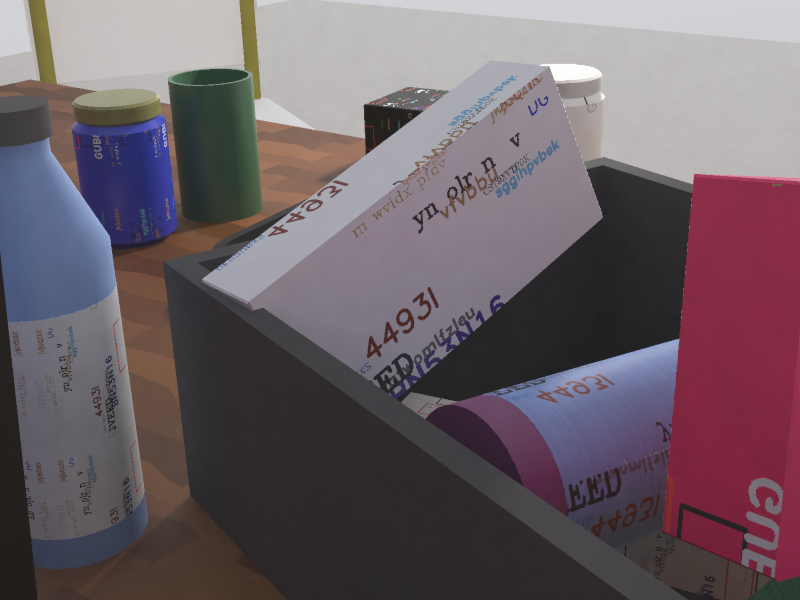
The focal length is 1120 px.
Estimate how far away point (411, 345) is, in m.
0.489
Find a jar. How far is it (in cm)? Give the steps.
Location: (125, 165)
Edge pixels: (114, 89), (132, 247)
Apparent size = √((132 - 114)² + (247 - 89)²) = 159 px
True size ≈ 12.0 cm
Depth = focal length · true size / apparent size = 1120 · 12.0 / 159 = 84.5 cm
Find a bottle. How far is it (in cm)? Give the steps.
Location: (65, 353)
Edge pixels: (43, 97), (93, 562)
Apparent size = √((93 - 43)² + (562 - 97)²) = 468 px
True size ≈ 19.9 cm
Depth = focal length · true size / apparent size = 1120 · 19.9 / 468 = 47.6 cm
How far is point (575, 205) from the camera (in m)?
0.529
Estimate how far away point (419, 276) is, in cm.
48.3
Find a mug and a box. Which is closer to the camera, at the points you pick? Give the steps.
Mug: at (216, 144), depth ≈ 88.1 cm
Box: at (426, 229), depth ≈ 47.9 cm
Depths: 47.9 < 88.1
Closer: box
